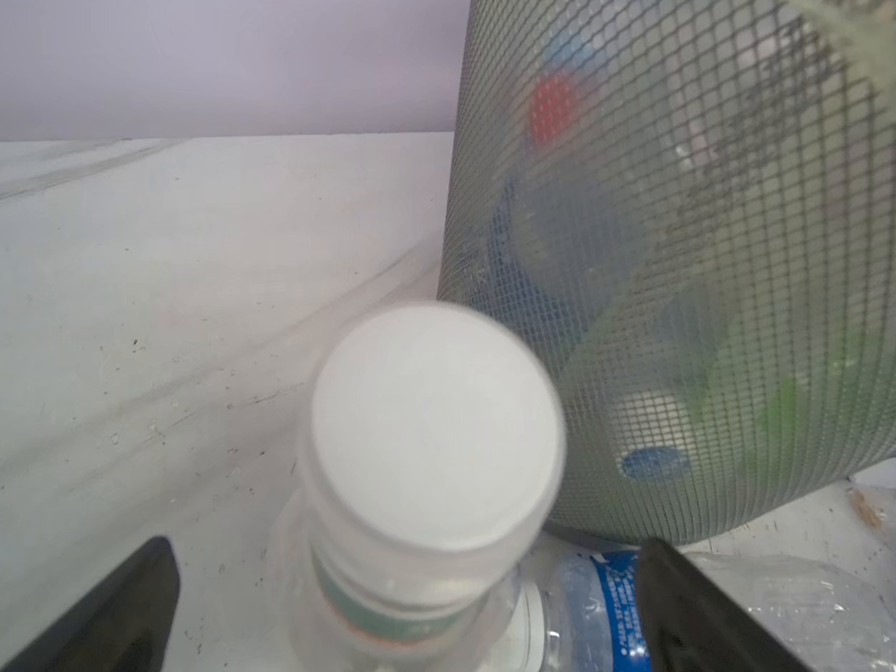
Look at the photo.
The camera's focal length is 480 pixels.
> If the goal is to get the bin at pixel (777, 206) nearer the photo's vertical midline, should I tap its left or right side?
right
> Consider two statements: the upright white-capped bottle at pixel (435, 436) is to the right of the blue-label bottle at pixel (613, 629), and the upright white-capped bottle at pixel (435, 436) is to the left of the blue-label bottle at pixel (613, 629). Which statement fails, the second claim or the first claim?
the first claim
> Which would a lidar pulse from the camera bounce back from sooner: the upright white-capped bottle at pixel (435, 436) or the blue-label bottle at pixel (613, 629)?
the upright white-capped bottle
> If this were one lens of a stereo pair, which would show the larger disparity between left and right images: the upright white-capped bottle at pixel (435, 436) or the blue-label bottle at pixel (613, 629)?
the upright white-capped bottle
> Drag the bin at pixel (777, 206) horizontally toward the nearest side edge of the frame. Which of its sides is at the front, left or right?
right
